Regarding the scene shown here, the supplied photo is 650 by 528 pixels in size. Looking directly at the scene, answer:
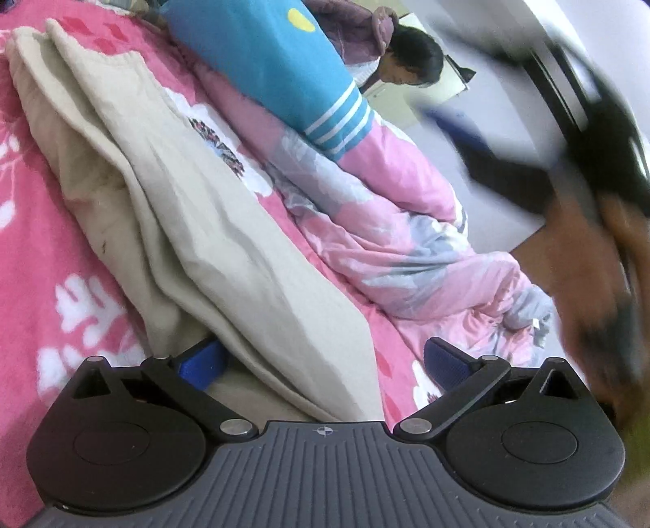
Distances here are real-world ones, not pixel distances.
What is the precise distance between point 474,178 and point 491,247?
68.6 cm

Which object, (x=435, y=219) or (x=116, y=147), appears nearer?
(x=116, y=147)

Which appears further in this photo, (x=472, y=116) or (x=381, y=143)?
(x=472, y=116)

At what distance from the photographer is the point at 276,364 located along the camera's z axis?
121mm

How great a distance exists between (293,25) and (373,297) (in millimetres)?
464

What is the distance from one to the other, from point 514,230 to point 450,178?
2.822ft

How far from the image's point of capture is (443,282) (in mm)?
530

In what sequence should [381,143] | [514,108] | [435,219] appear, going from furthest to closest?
[514,108] → [435,219] → [381,143]

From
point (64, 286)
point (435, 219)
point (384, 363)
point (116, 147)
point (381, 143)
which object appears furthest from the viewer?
point (435, 219)

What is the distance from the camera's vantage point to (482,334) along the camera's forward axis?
0.65 m

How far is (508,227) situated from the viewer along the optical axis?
2485 mm

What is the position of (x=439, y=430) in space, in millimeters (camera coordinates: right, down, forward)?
(26, 37, 59)

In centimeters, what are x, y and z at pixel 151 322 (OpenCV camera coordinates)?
(-7.5, 2.3, 11.6)

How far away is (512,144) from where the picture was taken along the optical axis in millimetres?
2199

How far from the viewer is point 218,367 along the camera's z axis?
0.12m

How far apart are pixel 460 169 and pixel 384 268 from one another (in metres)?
2.25

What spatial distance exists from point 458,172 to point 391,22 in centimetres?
186.9

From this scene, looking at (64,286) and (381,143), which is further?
(381,143)

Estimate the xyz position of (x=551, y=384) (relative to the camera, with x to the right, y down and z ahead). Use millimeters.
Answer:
(73, 37, 73)

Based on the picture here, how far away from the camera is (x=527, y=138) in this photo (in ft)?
7.06

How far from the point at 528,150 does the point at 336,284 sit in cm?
278.2

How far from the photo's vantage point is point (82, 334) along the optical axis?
0.300 ft

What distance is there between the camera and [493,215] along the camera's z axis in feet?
8.04
